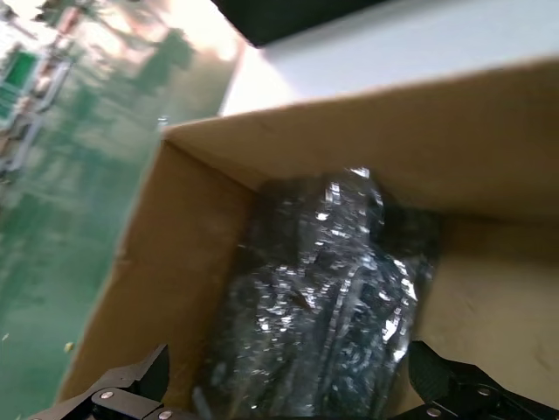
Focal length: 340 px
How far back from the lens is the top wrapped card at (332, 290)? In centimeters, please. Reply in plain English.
Measured from the camera, the top wrapped card at (332, 290) is 24.9 cm away.
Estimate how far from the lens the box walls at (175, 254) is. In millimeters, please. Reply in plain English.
The distance from the camera to the box walls at (175, 254) is 296 mm.
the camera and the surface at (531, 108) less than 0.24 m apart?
yes
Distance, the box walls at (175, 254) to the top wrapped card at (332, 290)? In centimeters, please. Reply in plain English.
The distance of the box walls at (175, 254) from the top wrapped card at (332, 290) is about 13.7 cm.
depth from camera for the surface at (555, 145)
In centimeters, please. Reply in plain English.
Measured from the camera, the surface at (555, 145) is 15.6 cm away.
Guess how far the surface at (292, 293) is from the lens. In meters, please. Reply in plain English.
The surface at (292, 293) appears at a camera distance of 0.269 m.
